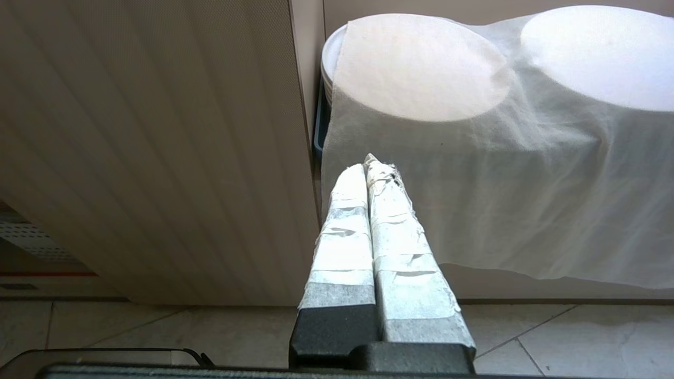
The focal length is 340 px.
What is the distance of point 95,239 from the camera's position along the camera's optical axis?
0.505m

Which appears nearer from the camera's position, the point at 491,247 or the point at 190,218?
the point at 190,218

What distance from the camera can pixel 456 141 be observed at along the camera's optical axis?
1.186ft

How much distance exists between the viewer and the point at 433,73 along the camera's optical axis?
405mm

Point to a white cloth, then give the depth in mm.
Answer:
(473, 184), 396 mm

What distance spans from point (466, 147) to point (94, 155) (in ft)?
1.328

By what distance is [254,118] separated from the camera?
32.1 cm

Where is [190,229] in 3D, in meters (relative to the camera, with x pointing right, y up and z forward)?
(-0.206, -0.053, 0.476)

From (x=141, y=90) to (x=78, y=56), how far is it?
51 millimetres

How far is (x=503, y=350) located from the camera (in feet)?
2.138

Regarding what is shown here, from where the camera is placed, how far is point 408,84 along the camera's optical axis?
389 millimetres

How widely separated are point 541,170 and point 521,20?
0.260 meters

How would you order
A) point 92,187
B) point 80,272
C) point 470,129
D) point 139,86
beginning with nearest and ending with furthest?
point 139,86, point 470,129, point 92,187, point 80,272

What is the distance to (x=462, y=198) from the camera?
0.415 meters

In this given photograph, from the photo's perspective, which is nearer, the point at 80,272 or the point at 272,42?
the point at 272,42

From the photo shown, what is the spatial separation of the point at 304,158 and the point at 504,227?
0.963ft

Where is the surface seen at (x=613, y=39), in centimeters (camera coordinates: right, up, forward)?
(36.6, 20.3, 44.2)

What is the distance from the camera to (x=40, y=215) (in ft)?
1.502
